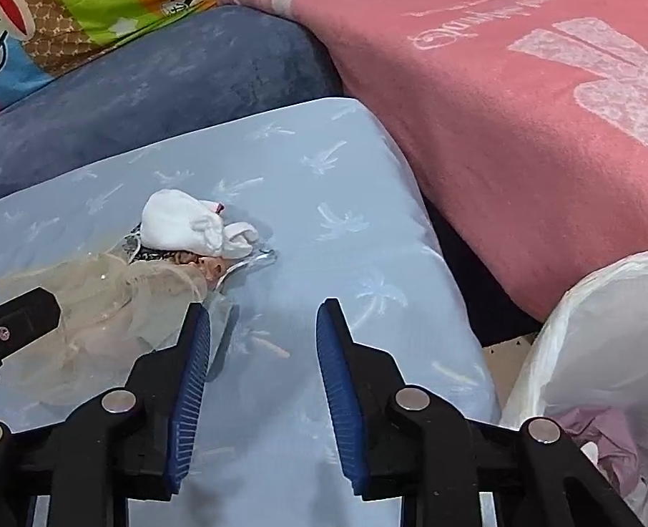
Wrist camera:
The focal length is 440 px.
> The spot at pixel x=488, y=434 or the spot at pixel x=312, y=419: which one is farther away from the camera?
spot at pixel x=312, y=419
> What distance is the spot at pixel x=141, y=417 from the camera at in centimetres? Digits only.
8.0
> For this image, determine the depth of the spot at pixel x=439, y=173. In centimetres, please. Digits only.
55.2
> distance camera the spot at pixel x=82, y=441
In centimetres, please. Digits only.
6.8
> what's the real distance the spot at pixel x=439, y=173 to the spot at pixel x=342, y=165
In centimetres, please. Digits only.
18.9
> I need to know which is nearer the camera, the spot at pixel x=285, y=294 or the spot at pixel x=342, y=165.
spot at pixel x=285, y=294
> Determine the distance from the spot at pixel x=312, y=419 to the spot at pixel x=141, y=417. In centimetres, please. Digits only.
19.8
